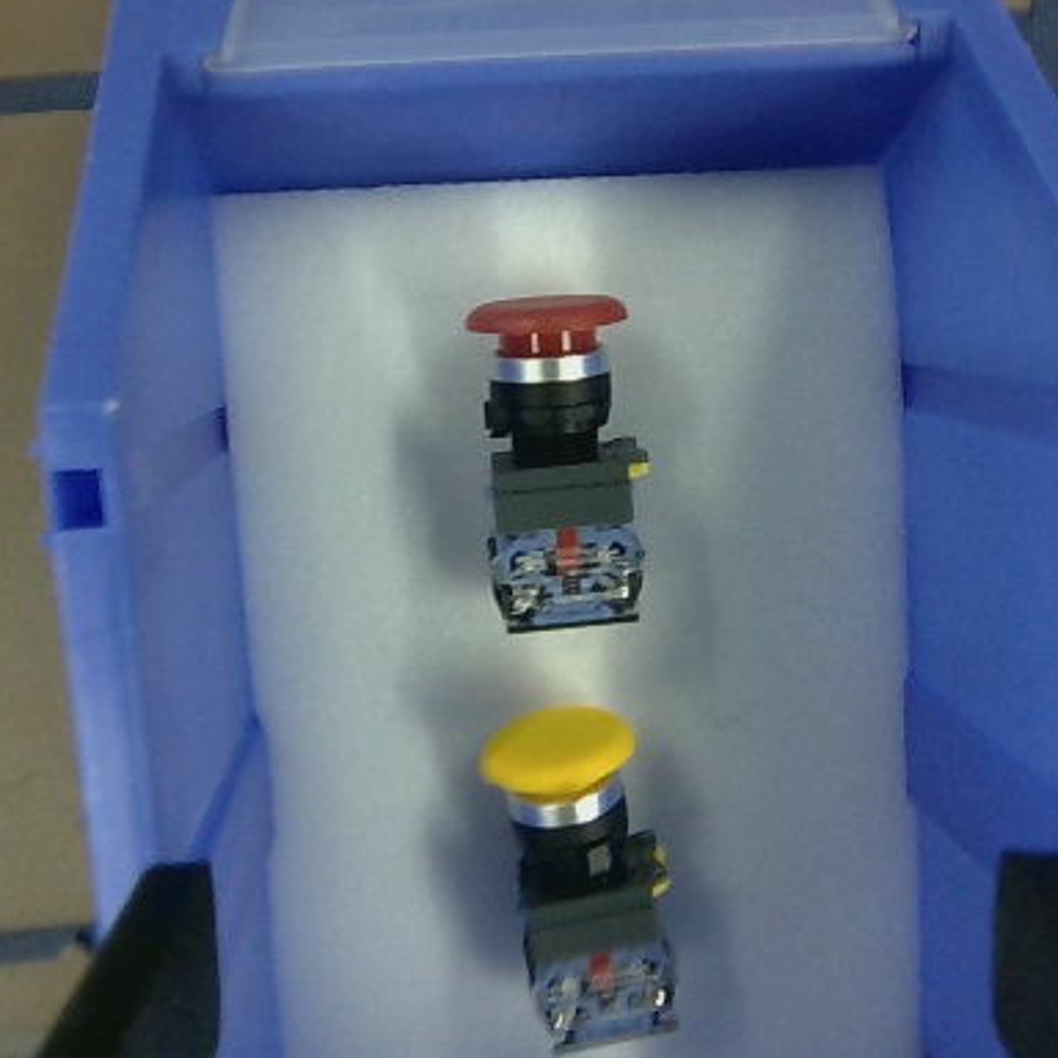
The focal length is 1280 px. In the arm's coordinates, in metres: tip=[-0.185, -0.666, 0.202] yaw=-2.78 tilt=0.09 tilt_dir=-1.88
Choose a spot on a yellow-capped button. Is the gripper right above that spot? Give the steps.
Yellow-capped button: pixel (549, 756)
Where the gripper would land: (522, 646)
Gap right in the picture ~ 0.006 m
Gap up in the picture ~ -0.029 m
Picture right, in the arm's axes = (cos(yaw), sin(yaw)) = (cos(-2.78), sin(-2.78)) = (-0.935, -0.354)
Picture up, in the arm's axes = (-sin(yaw), cos(yaw)) = (0.354, -0.935)
Move = gap right * picture right + gap up * picture up = 0.006 * (-0.935, -0.354) + (-0.029) * (0.354, -0.935) = (-0.016, 0.025) m
Goal = tip + move = (-0.185, -0.666) + (-0.016, 0.025) = (-0.201, -0.641) m
Distance to move = sqrt((-0.016)**2 + 0.025**2) = 0.030 m
Lined up (within 0.02 m)? 0.030 >= 0.02, so no
